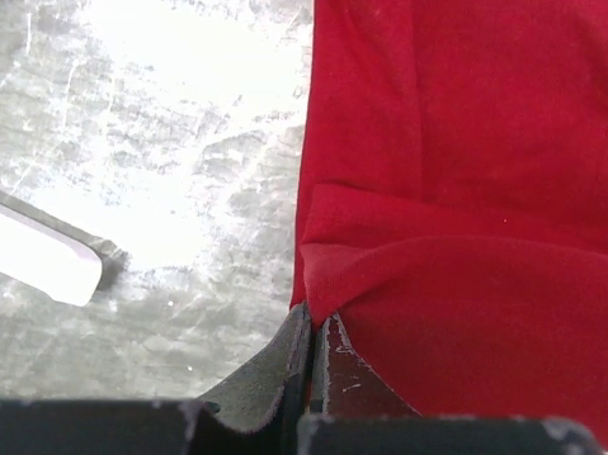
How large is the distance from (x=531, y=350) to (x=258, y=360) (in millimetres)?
100

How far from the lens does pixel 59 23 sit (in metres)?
0.285

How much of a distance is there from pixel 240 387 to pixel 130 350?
0.253m

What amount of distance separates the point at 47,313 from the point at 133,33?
17.2cm

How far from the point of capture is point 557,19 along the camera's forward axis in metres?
0.281

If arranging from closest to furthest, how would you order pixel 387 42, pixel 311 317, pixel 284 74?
pixel 311 317 < pixel 387 42 < pixel 284 74

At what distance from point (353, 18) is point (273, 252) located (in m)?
0.141

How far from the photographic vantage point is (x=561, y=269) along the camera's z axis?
0.518 feet

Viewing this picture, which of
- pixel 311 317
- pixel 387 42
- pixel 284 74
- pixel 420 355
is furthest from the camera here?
pixel 284 74

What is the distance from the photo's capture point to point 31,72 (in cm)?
28.8

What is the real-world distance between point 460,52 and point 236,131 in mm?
137

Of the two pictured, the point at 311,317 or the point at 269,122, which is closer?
the point at 311,317

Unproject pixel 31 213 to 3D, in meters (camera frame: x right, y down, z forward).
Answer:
(-0.158, -0.008, 0.299)

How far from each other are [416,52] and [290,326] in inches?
8.41

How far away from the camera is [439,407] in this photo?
154 mm

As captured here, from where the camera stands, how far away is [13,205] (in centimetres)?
29.8

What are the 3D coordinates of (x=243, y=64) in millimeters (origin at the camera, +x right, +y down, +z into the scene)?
(-34, -92, 291)

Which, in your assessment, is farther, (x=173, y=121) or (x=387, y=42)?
(x=173, y=121)

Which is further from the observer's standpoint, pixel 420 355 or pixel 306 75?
pixel 306 75

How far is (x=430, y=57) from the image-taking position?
0.938 feet

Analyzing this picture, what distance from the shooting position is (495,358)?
0.155 metres

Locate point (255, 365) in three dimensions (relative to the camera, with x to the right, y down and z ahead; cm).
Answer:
(-0.9, 2.7, 9.7)

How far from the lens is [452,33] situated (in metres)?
0.285
